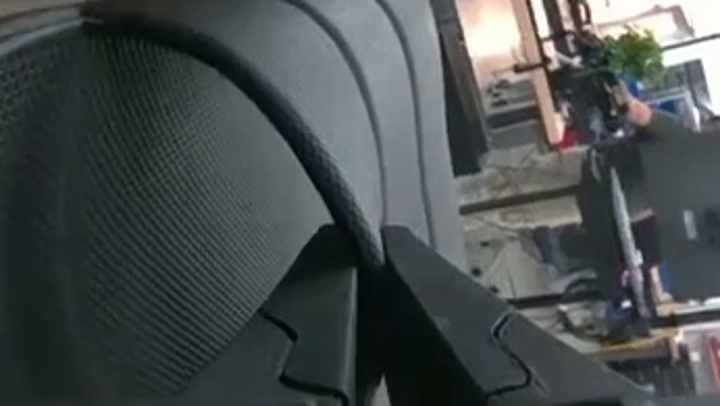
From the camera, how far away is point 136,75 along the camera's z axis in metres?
0.097

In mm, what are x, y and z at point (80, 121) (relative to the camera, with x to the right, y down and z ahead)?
(-39, -11, 92)

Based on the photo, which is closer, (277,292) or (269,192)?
(277,292)

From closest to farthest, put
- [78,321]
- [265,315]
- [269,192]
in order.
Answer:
[265,315] < [78,321] < [269,192]

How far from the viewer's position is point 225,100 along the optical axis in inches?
4.34

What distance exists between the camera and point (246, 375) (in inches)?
2.45

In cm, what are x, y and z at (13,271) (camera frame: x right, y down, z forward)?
(-4.5, 0.9, 8.7)

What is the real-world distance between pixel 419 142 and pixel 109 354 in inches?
2.97

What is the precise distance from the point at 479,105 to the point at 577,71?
46.9cm

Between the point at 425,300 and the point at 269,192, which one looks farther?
the point at 269,192

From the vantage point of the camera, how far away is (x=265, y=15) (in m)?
0.102

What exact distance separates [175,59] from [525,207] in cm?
341.4

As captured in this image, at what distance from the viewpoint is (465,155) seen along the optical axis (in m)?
2.646

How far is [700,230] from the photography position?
2788 mm

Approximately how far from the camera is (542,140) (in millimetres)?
2867

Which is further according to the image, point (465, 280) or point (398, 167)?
point (398, 167)

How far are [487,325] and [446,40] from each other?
8.544 feet

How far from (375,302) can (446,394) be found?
0.023m

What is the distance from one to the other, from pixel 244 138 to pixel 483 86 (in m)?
2.947

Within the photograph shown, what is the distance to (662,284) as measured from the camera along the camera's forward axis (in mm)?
2855

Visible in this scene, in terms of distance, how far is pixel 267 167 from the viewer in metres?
0.120

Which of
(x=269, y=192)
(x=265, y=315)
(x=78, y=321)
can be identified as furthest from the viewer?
(x=269, y=192)

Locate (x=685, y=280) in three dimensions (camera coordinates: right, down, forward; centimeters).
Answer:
(129.0, 29.9, 282.0)
